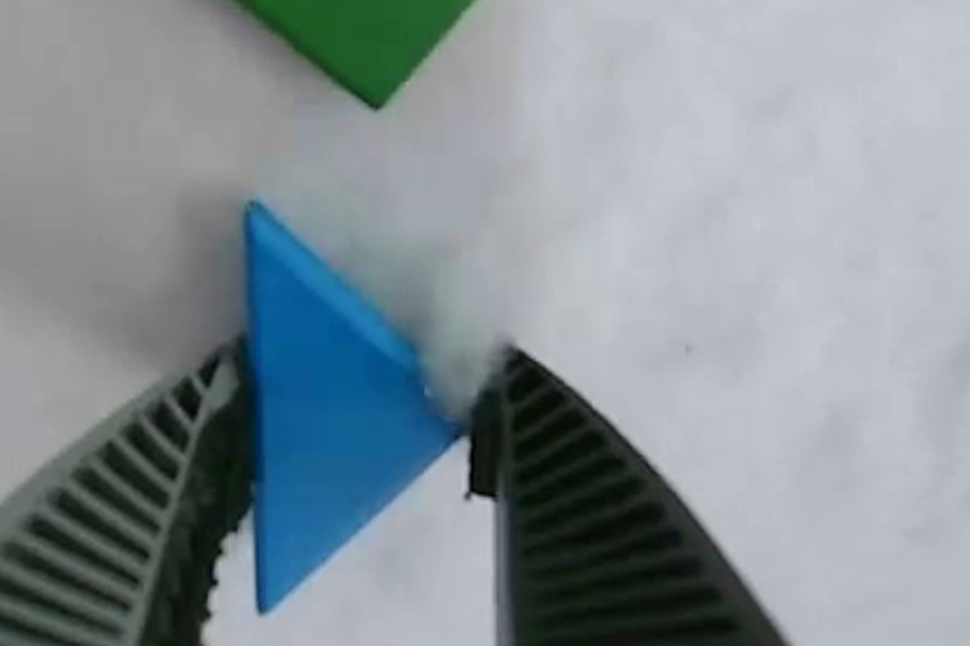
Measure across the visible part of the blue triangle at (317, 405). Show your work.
Physical span ≈ 2.0 cm
Endpoints: (252, 408), (433, 402)
Span in the image = √((433 − 252)² + (408 − 402)²) = 181 px
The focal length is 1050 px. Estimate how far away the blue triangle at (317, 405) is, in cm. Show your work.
Depth = focal length × physical span / span in the image = 1050 × 2.0 / 181 = 11.6 cm
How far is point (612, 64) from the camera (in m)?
0.112
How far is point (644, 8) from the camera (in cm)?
11.1
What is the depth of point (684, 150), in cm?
11.6
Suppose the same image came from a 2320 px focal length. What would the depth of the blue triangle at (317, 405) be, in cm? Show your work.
Depth = focal length × physical span / span in the image = 2320 × 2.0 / 181 = 25.6 cm
